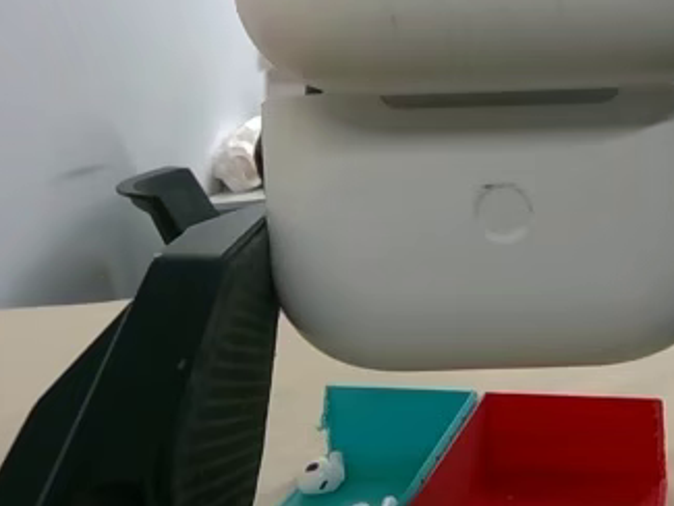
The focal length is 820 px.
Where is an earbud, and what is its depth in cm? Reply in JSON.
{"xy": [322, 478], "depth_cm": 36.3}
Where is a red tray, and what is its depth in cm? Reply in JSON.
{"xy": [544, 500], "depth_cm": 33.4}
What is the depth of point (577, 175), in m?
0.084
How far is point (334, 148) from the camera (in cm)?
8.5
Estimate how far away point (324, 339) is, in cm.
9.1
